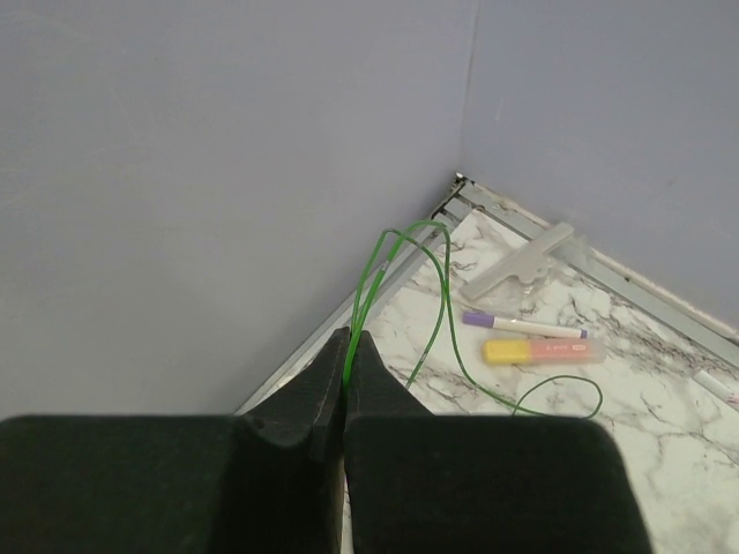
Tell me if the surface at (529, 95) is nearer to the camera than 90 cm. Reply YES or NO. YES.
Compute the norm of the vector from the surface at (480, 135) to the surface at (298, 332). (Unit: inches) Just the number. 11.7
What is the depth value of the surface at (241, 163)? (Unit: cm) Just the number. 28.4
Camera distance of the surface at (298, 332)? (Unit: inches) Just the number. 19.1
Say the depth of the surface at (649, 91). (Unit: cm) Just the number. 34.6
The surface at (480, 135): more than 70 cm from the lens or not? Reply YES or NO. NO.
